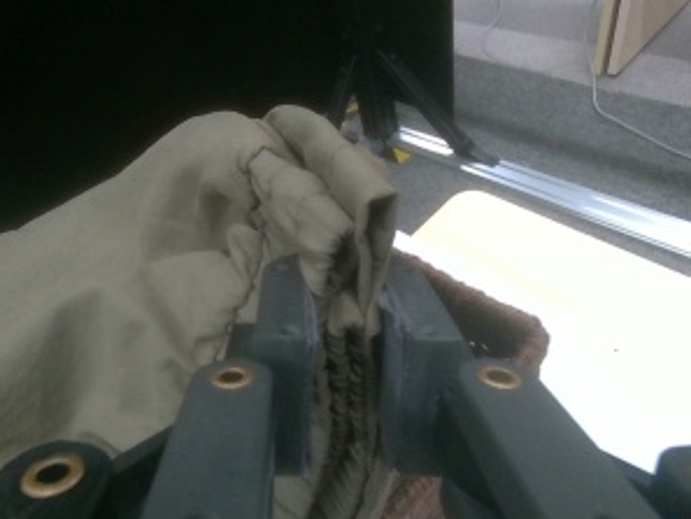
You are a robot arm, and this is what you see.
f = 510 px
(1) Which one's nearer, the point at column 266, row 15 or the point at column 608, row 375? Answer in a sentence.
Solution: From the camera's viewpoint, the closer of the point at column 266, row 15 and the point at column 608, row 375 is the point at column 608, row 375.
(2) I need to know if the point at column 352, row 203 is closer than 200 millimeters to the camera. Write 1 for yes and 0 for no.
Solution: 1
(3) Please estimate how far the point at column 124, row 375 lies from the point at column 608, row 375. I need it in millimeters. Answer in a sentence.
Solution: The Euclidean distance from the point at column 124, row 375 to the point at column 608, row 375 measures 322 millimeters.
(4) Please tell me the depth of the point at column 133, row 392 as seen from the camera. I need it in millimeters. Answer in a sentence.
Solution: The depth of the point at column 133, row 392 is 148 millimeters.
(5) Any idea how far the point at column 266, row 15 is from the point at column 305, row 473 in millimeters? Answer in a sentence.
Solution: The segment joining the point at column 266, row 15 and the point at column 305, row 473 has a length of 1239 millimeters.
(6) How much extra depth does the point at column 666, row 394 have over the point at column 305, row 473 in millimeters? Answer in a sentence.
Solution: The point at column 666, row 394 is more remote from the camera than the point at column 305, row 473 by 266 millimeters.
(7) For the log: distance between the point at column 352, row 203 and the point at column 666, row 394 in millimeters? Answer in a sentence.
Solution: Between the point at column 352, row 203 and the point at column 666, row 394, the distance is 339 millimeters.
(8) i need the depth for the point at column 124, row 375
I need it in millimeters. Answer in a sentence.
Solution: From the viewpoint of this photo, the point at column 124, row 375 is 152 millimeters away.
